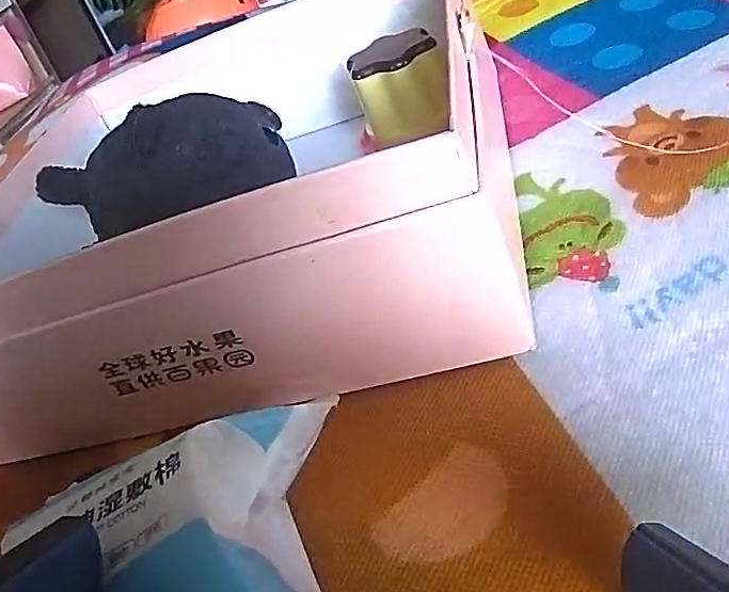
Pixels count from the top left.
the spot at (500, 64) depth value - 364 mm
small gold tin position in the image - (398, 82)
